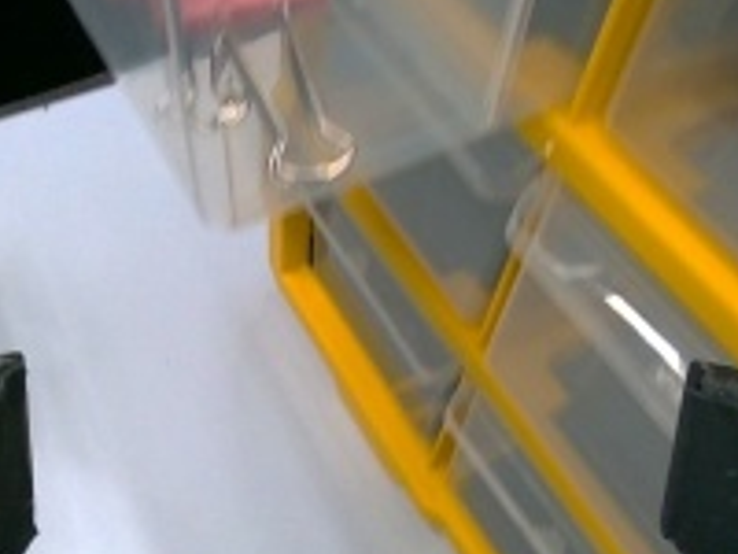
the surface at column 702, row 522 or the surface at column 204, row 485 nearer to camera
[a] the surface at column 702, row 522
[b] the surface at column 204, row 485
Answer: a
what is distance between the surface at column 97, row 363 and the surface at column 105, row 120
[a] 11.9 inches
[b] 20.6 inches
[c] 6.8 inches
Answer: c
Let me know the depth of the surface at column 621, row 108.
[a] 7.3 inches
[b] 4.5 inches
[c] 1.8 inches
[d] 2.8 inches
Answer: a
